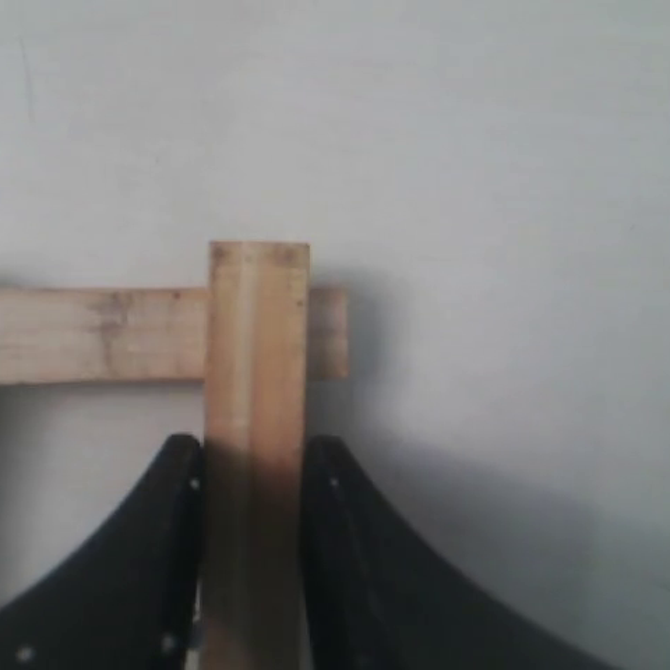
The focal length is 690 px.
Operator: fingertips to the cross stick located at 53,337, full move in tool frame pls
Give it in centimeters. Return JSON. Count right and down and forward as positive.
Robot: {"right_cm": -3.4, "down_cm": -2.6, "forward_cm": 0.7}
